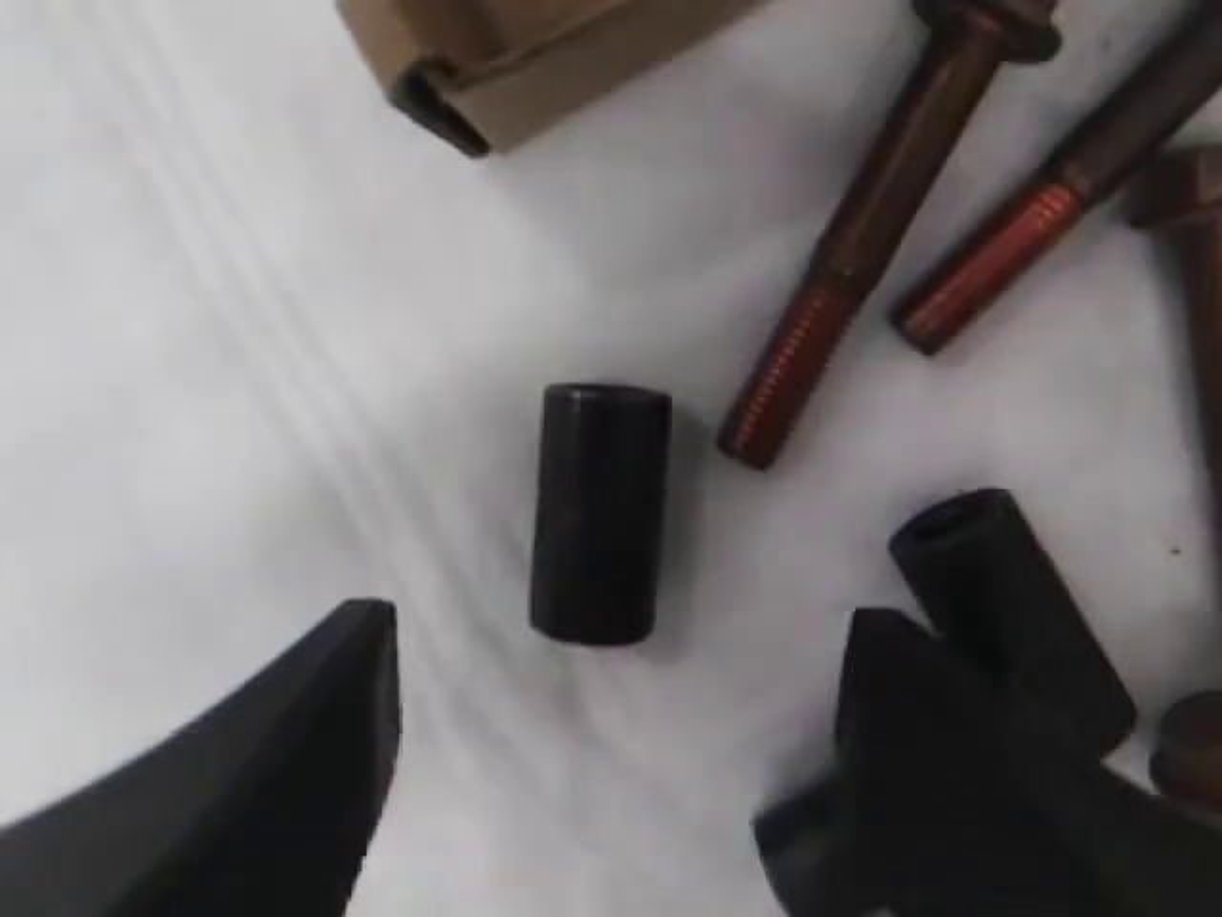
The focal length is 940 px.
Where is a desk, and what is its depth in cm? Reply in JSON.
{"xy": [230, 344], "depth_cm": 14.5}
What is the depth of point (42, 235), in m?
0.145
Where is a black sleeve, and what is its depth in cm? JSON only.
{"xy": [600, 512], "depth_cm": 12.7}
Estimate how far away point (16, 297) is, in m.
0.146
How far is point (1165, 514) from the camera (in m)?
0.136
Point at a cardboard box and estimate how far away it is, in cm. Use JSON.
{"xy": [506, 77], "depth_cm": 10.5}
